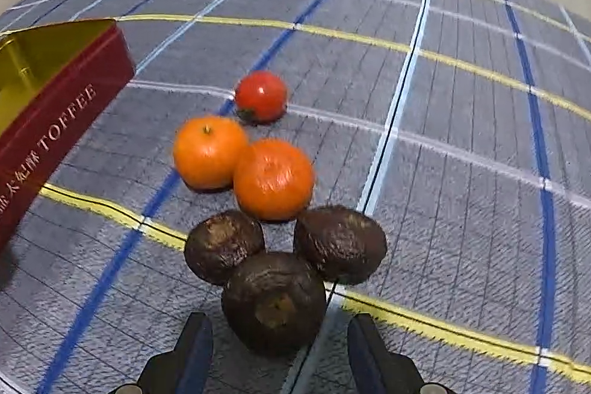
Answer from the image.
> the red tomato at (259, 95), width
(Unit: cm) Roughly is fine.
approximately 3cm
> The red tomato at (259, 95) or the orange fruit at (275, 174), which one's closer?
the orange fruit
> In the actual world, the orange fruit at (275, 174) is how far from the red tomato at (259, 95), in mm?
approximately 66mm
